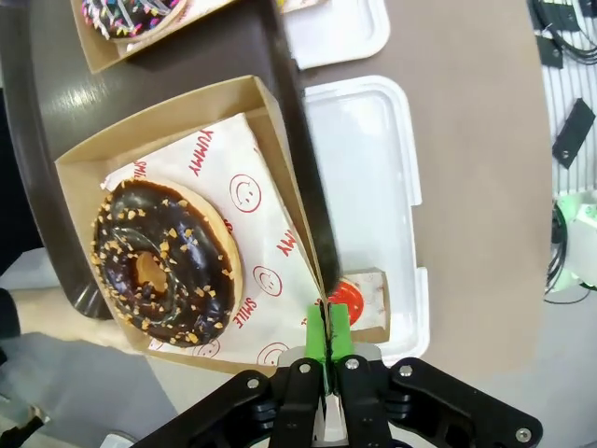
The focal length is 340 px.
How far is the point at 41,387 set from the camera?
7.378 feet

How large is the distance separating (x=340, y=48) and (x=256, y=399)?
414 mm

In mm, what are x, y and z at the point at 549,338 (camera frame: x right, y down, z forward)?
(1327, 577, 1351)

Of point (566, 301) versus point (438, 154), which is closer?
point (438, 154)

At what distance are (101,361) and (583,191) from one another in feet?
8.51

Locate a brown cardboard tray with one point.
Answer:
[271,140]

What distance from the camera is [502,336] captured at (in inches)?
21.08

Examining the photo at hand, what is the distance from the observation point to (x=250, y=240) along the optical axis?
167 mm

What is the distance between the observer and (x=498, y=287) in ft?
1.65

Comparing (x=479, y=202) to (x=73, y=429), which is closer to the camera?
(x=479, y=202)

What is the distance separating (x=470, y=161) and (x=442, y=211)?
0.09 meters

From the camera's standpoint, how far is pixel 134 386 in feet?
6.42

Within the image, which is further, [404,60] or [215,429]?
[404,60]

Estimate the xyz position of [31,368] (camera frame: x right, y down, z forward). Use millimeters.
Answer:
(-2386, 1254, 2159)

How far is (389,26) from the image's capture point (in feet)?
1.20

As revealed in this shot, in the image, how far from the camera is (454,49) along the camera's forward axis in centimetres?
38.6

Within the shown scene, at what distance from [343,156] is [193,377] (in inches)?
72.44

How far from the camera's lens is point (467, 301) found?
1.689 feet
